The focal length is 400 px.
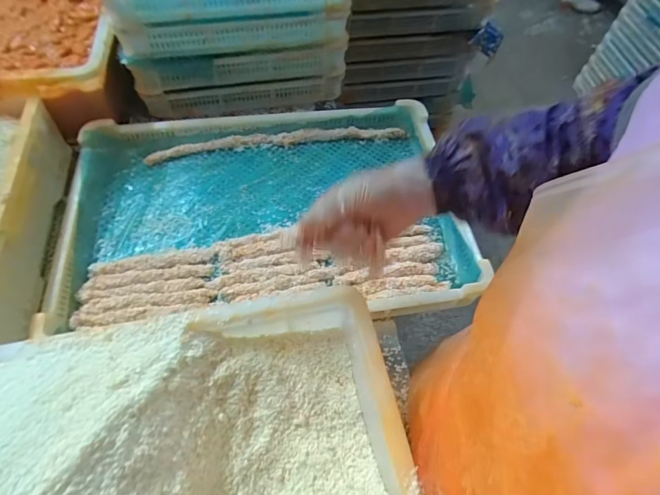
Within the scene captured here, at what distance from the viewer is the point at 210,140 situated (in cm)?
75.4

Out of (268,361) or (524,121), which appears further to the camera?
(268,361)

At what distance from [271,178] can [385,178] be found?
13.97 inches

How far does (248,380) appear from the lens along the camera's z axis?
1.459 ft

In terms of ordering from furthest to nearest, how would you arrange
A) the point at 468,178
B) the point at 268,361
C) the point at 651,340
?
the point at 268,361 → the point at 468,178 → the point at 651,340

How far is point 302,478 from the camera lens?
0.419 metres

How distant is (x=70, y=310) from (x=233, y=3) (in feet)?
1.864

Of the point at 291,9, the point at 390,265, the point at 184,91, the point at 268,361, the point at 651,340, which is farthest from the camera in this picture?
the point at 184,91

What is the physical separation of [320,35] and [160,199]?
1.365ft

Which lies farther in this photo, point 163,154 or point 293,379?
point 163,154

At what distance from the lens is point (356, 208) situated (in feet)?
1.238

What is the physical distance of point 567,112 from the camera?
37.4 cm

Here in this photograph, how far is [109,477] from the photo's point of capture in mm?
320

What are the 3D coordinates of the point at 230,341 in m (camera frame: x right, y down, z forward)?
(-0.117, 0.112, 0.468)

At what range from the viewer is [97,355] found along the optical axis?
40.5 cm

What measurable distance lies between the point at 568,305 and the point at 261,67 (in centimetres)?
72.2

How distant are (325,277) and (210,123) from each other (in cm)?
38.7

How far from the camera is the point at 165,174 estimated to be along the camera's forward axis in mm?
721

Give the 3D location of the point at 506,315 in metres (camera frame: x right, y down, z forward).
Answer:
(0.115, 0.044, 0.257)

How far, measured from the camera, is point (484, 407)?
253 mm

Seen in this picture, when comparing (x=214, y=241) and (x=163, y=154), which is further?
(x=163, y=154)

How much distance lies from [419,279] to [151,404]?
0.382 metres

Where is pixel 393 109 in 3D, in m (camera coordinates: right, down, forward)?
(0.117, -0.252, 0.726)
